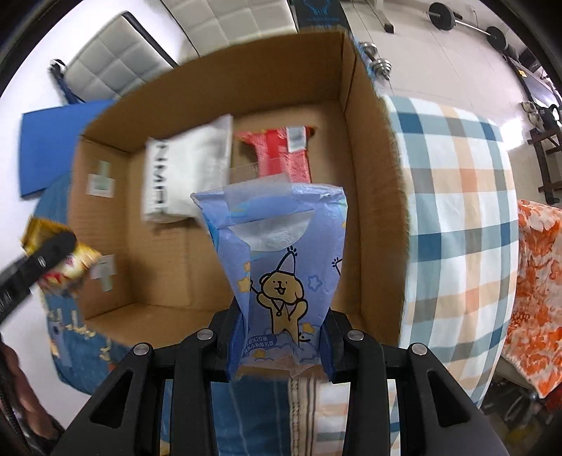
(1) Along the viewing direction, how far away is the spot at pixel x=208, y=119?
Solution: approx. 0.222 m
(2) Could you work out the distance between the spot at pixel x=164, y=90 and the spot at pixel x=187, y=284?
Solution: approx. 0.230 m
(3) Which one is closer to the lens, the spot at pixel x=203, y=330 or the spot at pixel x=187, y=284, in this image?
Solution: the spot at pixel x=203, y=330
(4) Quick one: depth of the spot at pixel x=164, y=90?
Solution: approx. 0.156 m
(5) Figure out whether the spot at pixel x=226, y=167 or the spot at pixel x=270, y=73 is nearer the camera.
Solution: the spot at pixel x=270, y=73
